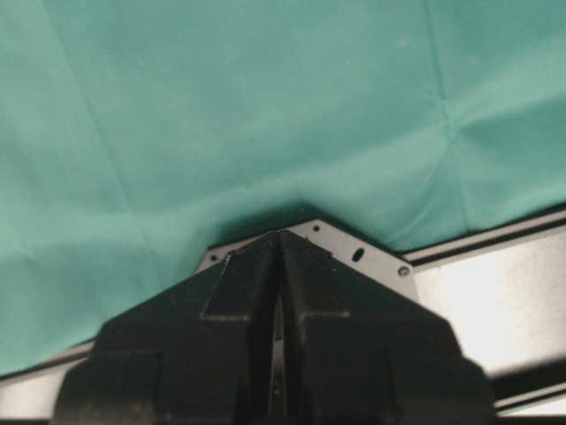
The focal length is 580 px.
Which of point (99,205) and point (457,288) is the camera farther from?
point (457,288)
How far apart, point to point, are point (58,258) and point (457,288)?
approx. 12.5 in
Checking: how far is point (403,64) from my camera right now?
approx. 14.9 in
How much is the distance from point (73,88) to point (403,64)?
approx. 8.5 in
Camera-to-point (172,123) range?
approx. 15.1 in
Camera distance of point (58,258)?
approx. 16.8 in
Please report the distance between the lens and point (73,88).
approx. 14.7 in
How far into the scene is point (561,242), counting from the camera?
approx. 18.4 in
